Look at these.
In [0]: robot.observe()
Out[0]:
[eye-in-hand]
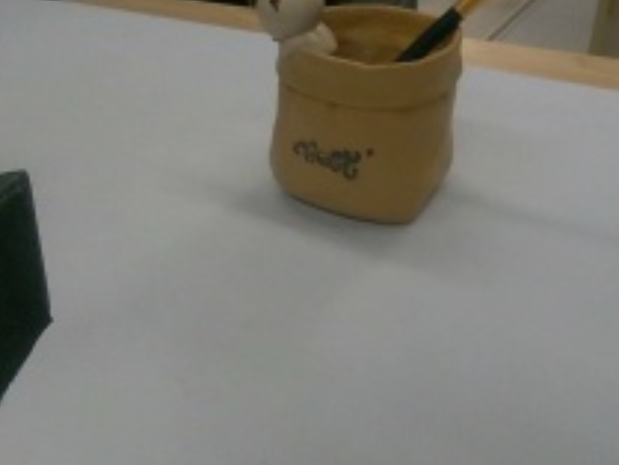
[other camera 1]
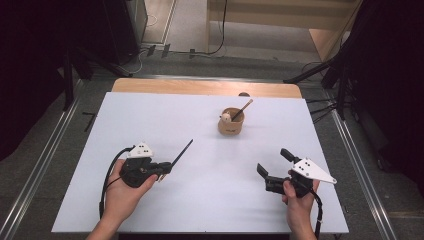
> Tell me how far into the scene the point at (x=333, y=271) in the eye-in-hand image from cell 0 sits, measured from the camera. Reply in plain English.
0.266 meters, roughly.
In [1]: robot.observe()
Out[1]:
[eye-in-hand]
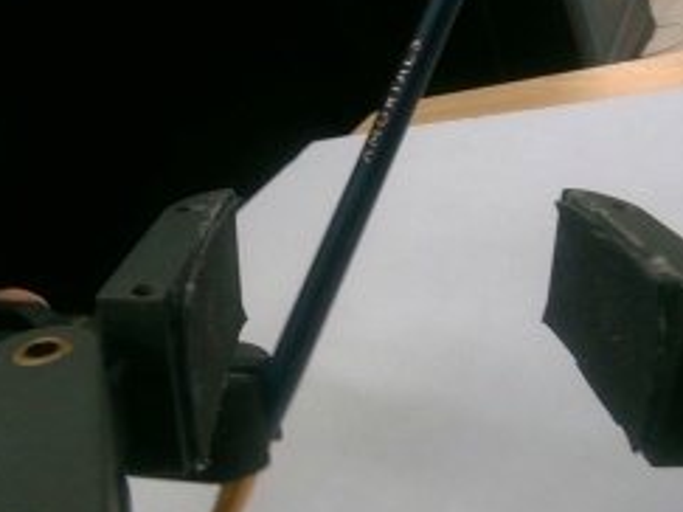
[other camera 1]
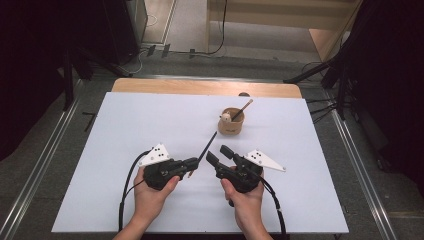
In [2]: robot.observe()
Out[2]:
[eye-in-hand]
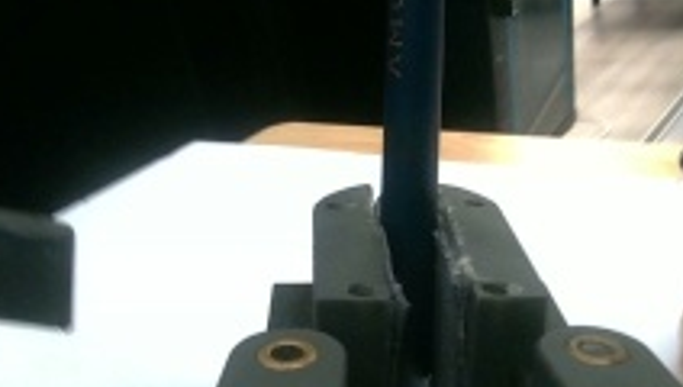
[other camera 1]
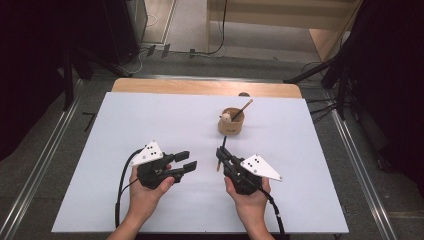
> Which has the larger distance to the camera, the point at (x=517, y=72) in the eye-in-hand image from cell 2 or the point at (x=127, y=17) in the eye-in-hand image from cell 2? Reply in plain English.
The farther one is the point at (x=517, y=72) in the eye-in-hand image from cell 2.
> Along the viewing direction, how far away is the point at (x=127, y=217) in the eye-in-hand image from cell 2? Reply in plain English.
It's roughly 0.504 meters from the lens.
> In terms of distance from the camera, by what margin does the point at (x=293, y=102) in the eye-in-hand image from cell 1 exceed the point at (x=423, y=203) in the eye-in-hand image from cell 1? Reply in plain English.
Looks like 1.047 meters.
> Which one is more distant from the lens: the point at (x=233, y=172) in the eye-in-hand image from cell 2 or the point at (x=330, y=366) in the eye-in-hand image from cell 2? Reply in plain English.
The point at (x=233, y=172) in the eye-in-hand image from cell 2 is deeper.
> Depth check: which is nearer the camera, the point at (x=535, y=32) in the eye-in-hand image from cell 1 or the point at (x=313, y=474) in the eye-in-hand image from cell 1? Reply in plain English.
The point at (x=313, y=474) in the eye-in-hand image from cell 1 is the nearer one.
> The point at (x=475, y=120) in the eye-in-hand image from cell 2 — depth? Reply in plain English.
It's 1.578 meters away.
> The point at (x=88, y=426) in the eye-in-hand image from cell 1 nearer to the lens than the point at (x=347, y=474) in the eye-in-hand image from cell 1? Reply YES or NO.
YES
